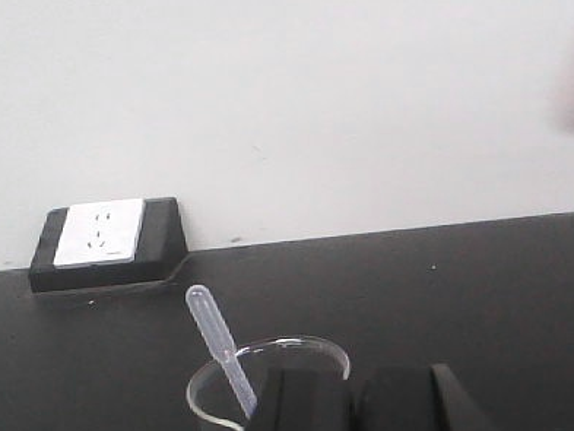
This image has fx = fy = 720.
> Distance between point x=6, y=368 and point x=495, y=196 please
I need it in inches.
Just about 20.6 inches.
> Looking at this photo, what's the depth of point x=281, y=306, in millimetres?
About 664 millimetres from the camera.
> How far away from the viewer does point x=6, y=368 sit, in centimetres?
That's 63.0 centimetres.
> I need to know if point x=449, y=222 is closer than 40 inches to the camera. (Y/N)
Y
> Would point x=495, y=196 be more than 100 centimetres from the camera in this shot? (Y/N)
N
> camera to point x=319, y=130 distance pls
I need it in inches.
I'd say 31.9 inches.
